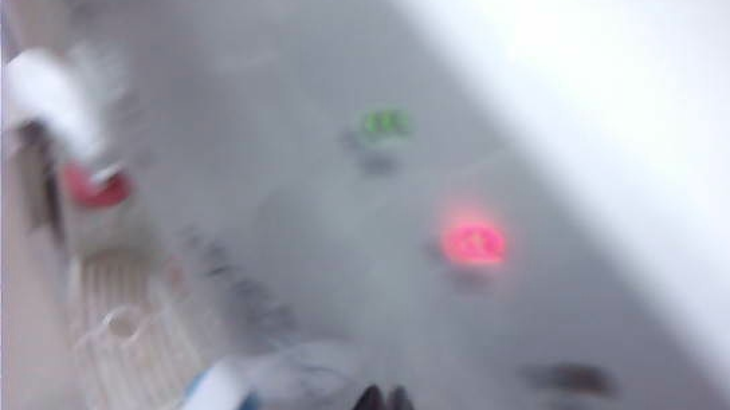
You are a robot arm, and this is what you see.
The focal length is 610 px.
Q1. fingertips—the red-ringed tap at [95, 186] distance? Roughly is fine.
A1. 19 centimeters

